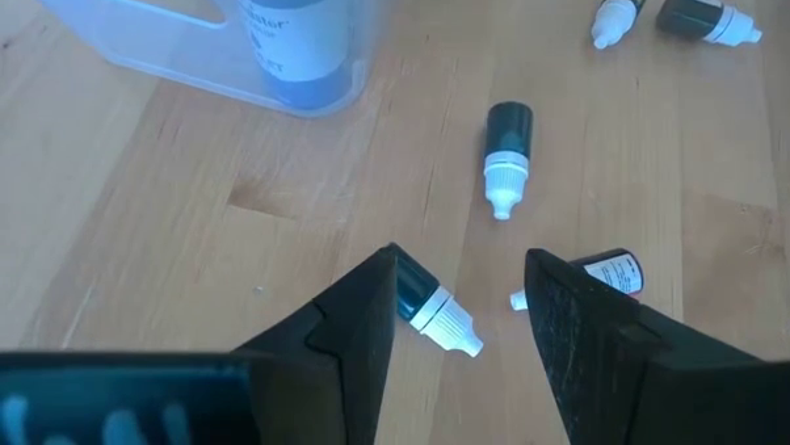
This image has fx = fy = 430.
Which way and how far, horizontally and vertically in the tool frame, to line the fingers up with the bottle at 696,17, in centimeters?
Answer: It's 12.8 centimeters to the right and 7.2 centimeters up.
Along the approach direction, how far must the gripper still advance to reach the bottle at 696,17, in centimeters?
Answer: That'd be 13.5 centimeters.
